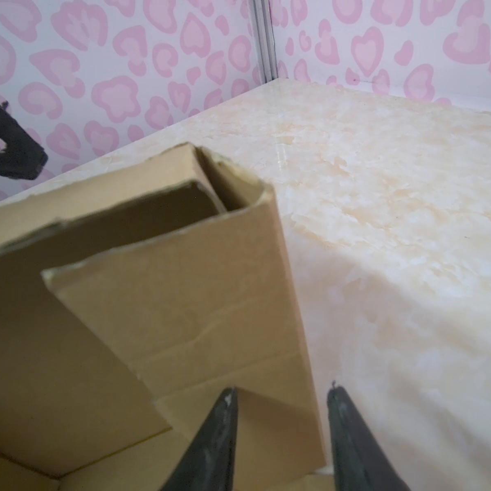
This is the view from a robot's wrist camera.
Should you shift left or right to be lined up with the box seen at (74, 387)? left
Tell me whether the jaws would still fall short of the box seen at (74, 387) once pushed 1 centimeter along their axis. yes
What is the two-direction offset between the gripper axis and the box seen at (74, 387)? left 9.8 cm, then down 2.6 cm
